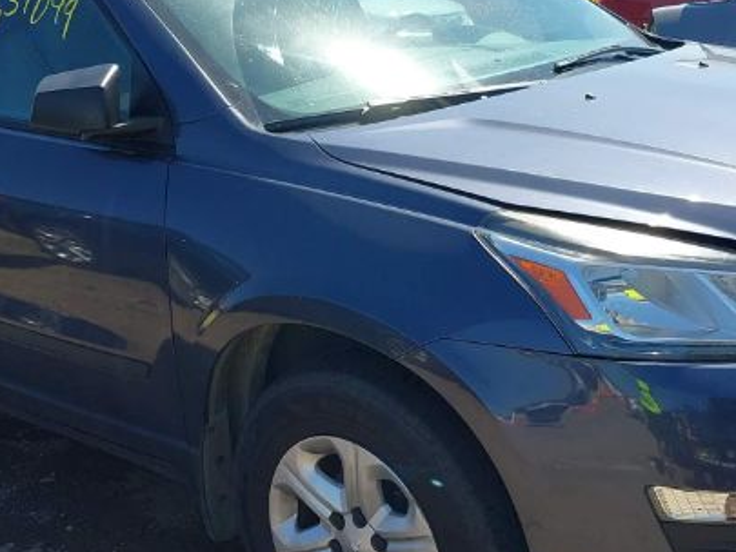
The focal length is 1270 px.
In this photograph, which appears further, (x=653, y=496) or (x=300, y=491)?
(x=300, y=491)

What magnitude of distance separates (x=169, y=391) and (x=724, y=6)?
4.57 meters

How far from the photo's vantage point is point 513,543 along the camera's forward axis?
2.53 meters

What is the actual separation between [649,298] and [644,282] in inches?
1.3

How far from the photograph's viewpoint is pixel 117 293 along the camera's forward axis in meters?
3.19

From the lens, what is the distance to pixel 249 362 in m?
3.05

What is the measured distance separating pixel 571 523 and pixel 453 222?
24.8 inches

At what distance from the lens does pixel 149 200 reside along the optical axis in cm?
307

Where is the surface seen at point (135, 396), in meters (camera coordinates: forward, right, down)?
(3.27, -0.59, 0.31)

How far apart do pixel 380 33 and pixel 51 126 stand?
911 millimetres

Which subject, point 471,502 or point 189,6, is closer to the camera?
point 471,502

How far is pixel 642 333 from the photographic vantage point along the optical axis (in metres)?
2.36

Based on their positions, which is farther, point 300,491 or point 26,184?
point 26,184

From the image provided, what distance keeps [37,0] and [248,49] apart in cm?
72

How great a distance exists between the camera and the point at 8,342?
3611 mm

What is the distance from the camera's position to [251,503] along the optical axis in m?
2.98

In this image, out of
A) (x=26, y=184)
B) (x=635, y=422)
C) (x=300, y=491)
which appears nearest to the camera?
(x=635, y=422)

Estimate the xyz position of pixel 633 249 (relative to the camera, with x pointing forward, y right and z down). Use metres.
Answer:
(2.41, 0.50, -0.05)

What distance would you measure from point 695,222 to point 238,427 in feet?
4.19

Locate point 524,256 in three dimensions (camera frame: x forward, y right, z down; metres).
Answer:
(2.44, 0.30, -0.04)

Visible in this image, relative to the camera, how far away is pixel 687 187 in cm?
255

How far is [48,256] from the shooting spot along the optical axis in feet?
11.0

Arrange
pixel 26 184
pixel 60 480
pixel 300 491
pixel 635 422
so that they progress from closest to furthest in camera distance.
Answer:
pixel 635 422 < pixel 300 491 < pixel 26 184 < pixel 60 480
